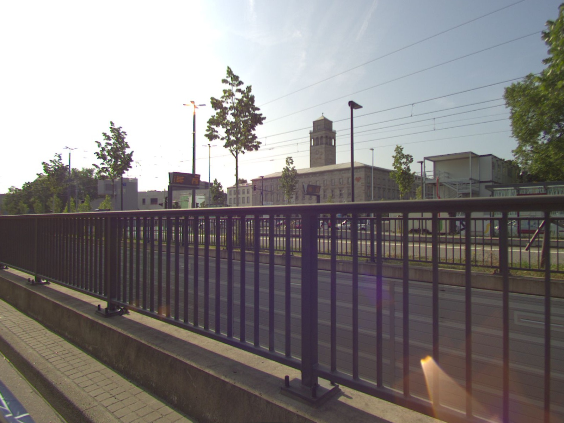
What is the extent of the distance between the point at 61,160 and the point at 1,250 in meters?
22.7

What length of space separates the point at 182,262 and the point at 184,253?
30cm

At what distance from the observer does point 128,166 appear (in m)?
19.7

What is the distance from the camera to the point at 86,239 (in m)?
3.79

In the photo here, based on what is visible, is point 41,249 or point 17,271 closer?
point 41,249

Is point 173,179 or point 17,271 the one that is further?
point 173,179

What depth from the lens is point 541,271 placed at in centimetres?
635

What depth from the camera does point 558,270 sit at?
19.3 ft

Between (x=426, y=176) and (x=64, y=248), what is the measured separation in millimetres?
40719

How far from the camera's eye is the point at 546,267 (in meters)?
5.90

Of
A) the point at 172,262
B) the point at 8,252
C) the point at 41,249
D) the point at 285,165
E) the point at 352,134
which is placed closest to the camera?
the point at 41,249

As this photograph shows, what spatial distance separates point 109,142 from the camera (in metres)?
19.3

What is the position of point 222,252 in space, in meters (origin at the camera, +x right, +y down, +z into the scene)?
(-1.87, 1.25, 10.91)

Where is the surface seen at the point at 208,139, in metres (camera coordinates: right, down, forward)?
(-2.59, -2.46, 12.21)

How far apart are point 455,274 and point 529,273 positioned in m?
1.20

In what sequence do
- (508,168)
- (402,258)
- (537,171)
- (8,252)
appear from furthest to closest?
1. (508,168)
2. (537,171)
3. (402,258)
4. (8,252)

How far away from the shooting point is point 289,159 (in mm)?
31489

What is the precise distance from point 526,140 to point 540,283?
4277 centimetres

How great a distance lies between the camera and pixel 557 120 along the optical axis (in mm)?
39203

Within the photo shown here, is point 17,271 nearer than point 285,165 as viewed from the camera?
Yes

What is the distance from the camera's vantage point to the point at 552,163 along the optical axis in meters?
41.0

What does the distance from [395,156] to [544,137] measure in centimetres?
2858

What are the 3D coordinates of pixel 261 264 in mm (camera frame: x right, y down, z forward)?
(-578, 1433, 9792)
